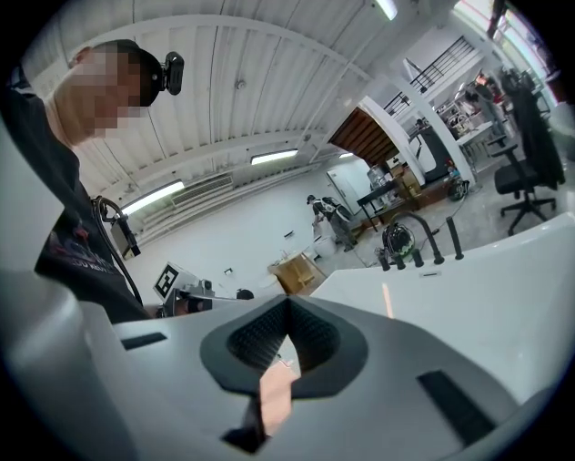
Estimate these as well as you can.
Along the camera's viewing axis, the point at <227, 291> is 2.63 m out.
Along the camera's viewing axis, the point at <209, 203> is 2.57 m out.
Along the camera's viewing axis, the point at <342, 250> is 3.08 m out.
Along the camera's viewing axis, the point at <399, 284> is 0.56 m out.
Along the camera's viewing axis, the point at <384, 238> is 1.52 m out.
